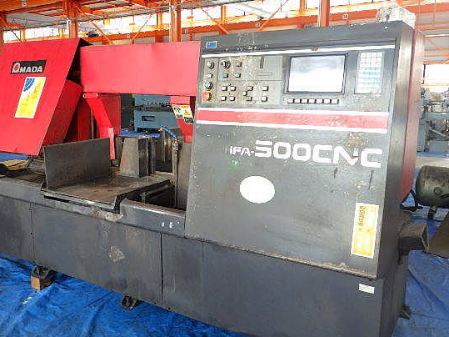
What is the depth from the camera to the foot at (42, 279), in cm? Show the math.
Edge pixels: (30, 277), (54, 277)
Real span parallel to the image plane ≈ 16.6 cm
Apparent span = 54 - 30 = 24 px
Focal length ≈ 430 px
Distance = focal length · real span / apparent span = 430 · 16.6 / 24 = 297.4 cm
